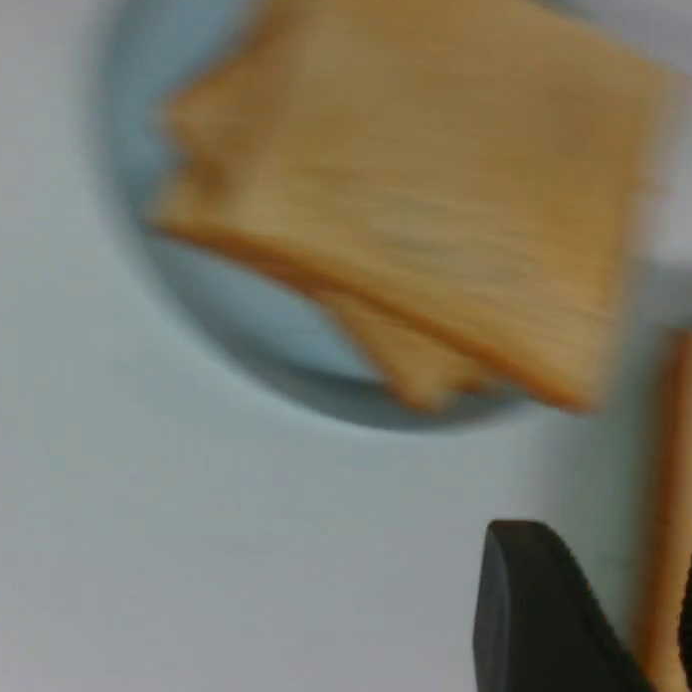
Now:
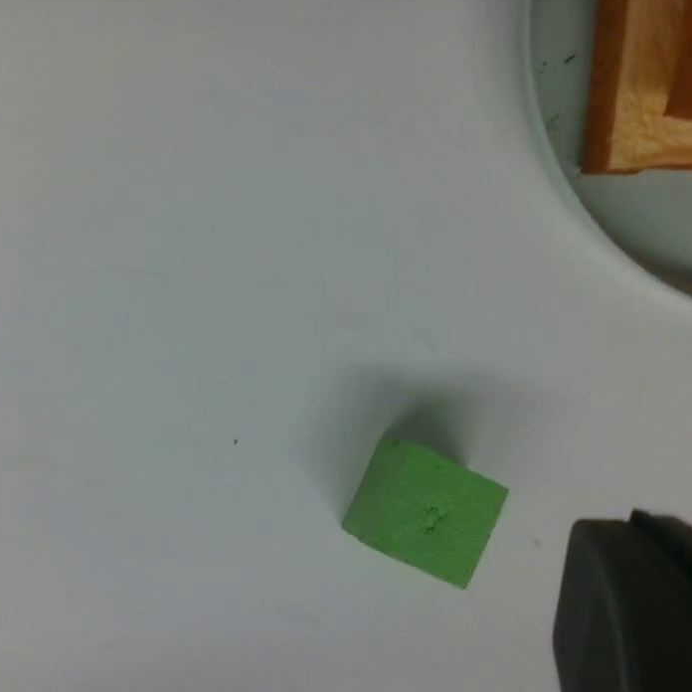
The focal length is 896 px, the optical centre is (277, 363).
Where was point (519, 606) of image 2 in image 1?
out of view
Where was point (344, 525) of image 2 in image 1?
out of view
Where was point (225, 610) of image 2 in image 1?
out of view
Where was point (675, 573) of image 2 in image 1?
on the gripper
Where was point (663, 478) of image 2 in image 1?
out of view
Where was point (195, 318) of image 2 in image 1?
out of view
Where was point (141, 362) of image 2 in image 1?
out of view
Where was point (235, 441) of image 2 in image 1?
out of view
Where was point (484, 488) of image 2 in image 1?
out of view
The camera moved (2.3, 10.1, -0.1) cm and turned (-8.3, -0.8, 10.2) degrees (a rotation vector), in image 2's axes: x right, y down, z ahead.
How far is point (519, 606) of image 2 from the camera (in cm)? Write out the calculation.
Same point in image 1: out of view, so can't triangulate
Estimated depth ≈ 30.9 cm
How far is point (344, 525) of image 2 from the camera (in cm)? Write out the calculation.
Same point in image 1: out of view, so can't triangulate
Estimated depth ≈ 29.5 cm
